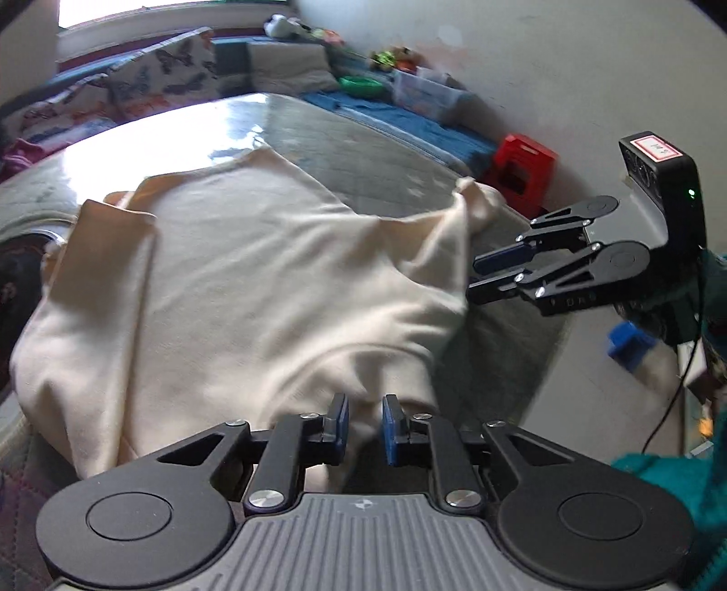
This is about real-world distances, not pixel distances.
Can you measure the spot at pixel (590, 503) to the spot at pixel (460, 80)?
2370 millimeters.

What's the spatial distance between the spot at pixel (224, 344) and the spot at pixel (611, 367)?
1667 millimeters.

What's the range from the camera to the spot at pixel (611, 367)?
1279 millimeters.

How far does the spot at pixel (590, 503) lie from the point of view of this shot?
50 millimeters.

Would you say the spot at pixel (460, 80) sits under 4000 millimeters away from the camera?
Yes.

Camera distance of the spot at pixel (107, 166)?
317 millimeters.

